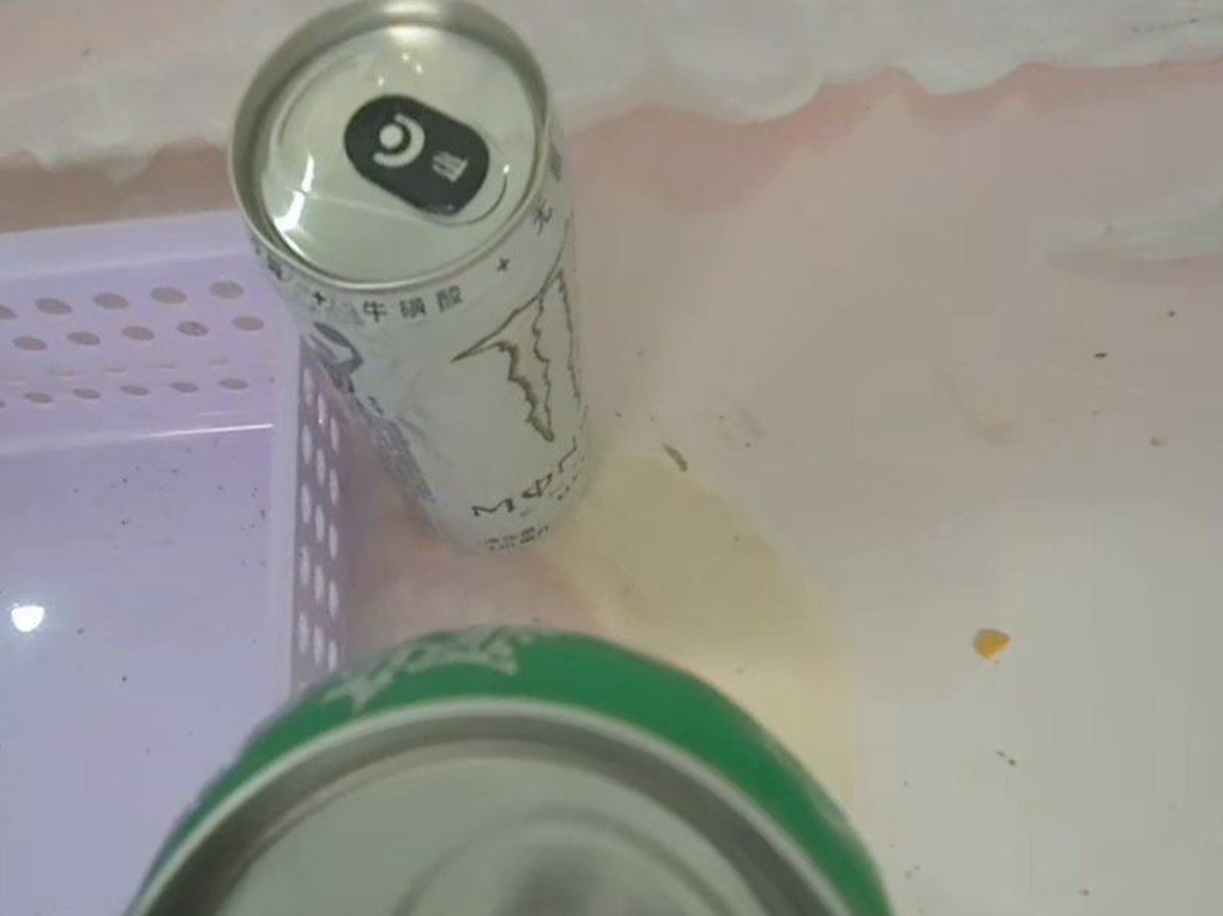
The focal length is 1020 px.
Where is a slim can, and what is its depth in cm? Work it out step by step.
Position in the image: (399, 165)
Endpoints: (292, 305), (570, 246)
Size in pixels = sqrt((570 - 292)^2 + (305 - 246)^2) = 284 px
Actual size ≈ 4.7 cm
Depth = focal length * actual size / size in pixels = 1020 * 4.7 / 284 = 16.9 cm
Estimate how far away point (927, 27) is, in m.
0.334
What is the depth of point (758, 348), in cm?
30.4
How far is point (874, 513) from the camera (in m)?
0.285
